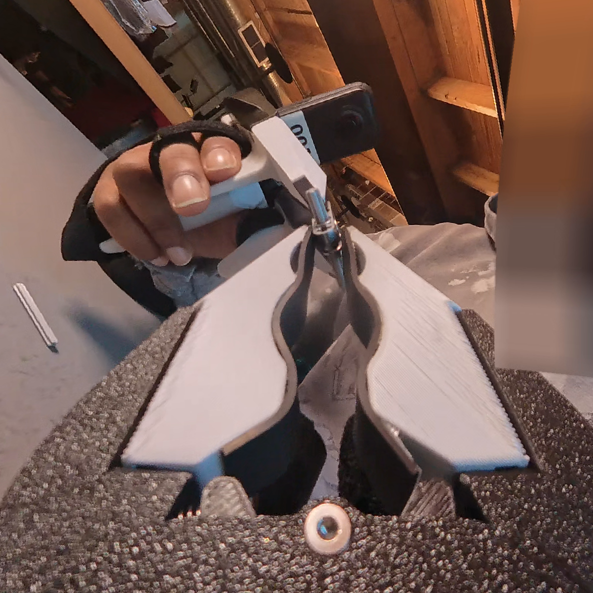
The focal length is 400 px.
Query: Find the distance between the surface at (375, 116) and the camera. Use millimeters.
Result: 268
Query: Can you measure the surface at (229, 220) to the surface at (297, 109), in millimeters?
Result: 99
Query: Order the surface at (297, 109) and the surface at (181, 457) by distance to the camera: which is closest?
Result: surface at (181, 457)
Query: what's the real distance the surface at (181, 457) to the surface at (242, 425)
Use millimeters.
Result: 10
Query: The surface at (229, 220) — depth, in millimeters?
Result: 233
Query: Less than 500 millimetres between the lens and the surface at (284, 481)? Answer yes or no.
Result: Yes
